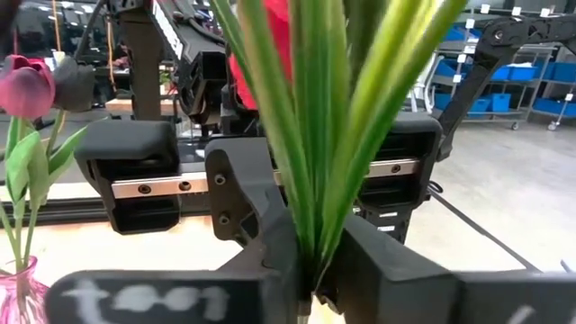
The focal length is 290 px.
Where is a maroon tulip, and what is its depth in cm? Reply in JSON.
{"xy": [27, 80], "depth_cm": 22.3}
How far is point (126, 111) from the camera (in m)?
1.677
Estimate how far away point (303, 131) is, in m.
0.075
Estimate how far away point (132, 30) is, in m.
0.404
